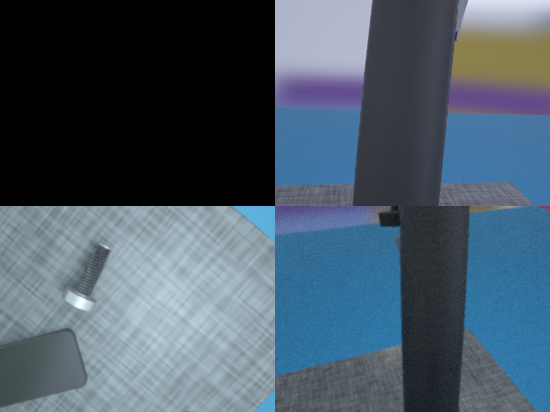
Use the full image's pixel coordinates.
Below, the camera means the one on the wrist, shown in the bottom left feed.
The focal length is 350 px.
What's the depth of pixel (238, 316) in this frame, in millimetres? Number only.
421
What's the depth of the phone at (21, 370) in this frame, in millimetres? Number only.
406
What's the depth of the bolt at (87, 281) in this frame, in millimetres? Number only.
373
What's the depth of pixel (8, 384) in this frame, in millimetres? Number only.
408
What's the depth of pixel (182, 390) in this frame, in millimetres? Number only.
434
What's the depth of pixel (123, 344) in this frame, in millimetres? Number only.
417
